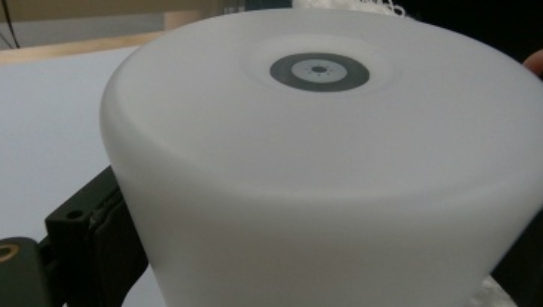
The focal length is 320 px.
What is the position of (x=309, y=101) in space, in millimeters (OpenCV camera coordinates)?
(7, -10, 64)

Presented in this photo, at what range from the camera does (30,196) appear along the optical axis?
0.189m

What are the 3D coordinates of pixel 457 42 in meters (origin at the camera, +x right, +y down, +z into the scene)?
(0.047, -0.028, 0.082)

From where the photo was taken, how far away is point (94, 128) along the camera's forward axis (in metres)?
0.248

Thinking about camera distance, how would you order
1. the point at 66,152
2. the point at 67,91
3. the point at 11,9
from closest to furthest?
the point at 66,152, the point at 67,91, the point at 11,9

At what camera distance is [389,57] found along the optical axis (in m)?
0.077

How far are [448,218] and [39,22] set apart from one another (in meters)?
1.844

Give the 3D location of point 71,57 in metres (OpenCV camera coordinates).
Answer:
(-0.211, -0.102, 0.339)

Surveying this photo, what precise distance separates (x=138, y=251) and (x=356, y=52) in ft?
0.242

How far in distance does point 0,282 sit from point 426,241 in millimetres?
72

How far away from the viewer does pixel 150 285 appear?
159mm

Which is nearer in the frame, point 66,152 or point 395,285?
point 395,285

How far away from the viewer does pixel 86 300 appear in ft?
0.233

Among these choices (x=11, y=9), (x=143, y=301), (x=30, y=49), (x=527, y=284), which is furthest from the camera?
(x=11, y=9)

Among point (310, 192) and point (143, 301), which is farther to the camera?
point (143, 301)

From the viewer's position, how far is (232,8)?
1.861 m

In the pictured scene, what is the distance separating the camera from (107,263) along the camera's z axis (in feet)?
0.230

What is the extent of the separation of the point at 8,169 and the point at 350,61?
22.8 cm

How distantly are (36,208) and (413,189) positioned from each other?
8.22 inches

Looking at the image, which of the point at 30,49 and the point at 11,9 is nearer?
the point at 30,49

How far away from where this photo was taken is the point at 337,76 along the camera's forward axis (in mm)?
72

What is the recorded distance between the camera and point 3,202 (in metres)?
0.183

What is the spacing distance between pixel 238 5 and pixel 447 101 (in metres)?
1.977
